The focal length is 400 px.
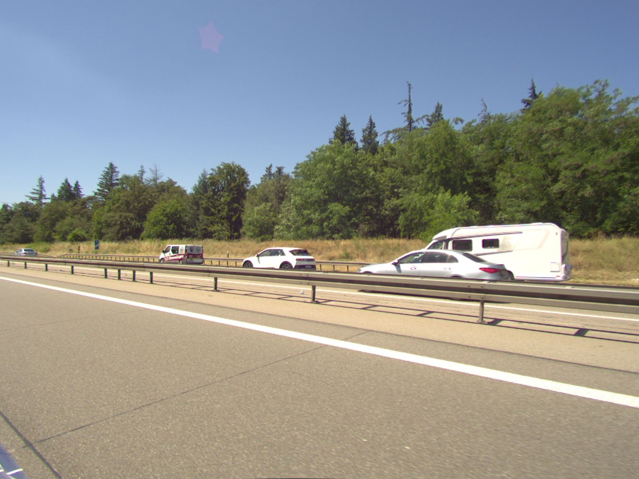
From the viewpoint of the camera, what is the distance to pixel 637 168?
1191 inches

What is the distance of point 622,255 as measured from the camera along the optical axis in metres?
15.3

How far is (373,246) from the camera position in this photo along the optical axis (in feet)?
112

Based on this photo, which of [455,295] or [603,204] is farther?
[603,204]

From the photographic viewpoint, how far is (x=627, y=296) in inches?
232

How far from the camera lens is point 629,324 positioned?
309 inches

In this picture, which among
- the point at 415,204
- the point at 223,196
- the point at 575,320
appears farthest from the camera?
the point at 223,196

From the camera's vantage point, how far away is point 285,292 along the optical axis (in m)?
13.1

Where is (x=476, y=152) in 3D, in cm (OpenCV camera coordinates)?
(1486, -804, 3881)

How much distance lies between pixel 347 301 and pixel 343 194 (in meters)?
35.3

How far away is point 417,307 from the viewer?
9549mm

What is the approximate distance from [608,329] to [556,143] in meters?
29.5

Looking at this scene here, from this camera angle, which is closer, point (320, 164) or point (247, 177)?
point (320, 164)

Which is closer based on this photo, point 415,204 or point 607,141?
point 607,141

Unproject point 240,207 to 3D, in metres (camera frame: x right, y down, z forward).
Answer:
(-15.35, -6.03, 76.33)

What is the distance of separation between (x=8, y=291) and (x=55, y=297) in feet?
9.91

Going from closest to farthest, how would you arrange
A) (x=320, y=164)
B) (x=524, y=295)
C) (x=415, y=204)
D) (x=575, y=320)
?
(x=524, y=295) < (x=575, y=320) < (x=415, y=204) < (x=320, y=164)

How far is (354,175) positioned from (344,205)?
371cm

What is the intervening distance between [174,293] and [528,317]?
9.35m

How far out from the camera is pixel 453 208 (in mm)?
32512

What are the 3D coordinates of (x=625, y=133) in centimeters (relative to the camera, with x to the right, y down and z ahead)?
(2152, -726, 2929)

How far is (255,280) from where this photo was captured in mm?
10631

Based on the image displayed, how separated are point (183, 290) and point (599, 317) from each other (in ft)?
37.4
